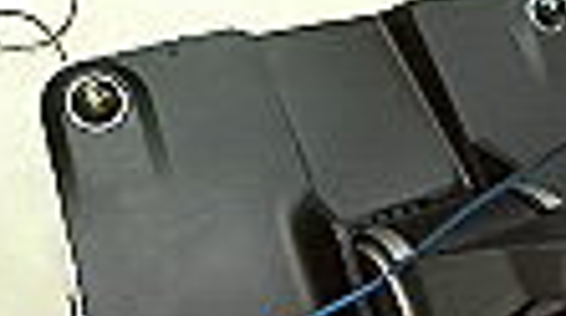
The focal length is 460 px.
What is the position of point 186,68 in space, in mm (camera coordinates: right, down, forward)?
(-97, -89, 463)

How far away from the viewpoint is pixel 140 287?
38.9 cm

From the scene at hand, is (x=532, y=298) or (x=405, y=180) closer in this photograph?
(x=532, y=298)

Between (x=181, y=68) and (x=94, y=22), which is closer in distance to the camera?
(x=181, y=68)

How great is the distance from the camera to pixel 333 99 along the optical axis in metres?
0.523

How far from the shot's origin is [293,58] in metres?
0.530

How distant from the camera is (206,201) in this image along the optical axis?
1.389ft

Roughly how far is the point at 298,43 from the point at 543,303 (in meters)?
0.369

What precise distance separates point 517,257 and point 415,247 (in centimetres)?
8.9

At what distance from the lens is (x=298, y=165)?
0.449 m

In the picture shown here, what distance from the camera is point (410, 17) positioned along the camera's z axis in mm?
551

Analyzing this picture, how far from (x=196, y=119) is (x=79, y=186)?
4.77 inches

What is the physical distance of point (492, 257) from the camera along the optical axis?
0.286 meters

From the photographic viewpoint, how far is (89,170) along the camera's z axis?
0.413 metres

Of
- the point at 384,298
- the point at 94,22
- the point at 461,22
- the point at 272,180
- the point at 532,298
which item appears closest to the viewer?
the point at 532,298

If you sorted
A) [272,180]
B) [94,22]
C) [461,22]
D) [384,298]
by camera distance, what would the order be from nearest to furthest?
[384,298] < [272,180] < [461,22] < [94,22]

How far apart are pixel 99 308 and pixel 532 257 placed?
32.3cm

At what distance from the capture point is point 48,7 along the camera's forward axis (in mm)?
711

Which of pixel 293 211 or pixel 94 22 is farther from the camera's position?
pixel 94 22

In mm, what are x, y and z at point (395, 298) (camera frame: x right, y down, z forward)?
(84, 105, 346)

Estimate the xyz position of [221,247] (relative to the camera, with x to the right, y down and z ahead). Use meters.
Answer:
(-0.055, 0.080, 0.410)

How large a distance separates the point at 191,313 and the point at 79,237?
11.7 cm

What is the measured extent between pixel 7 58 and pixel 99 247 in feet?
1.418
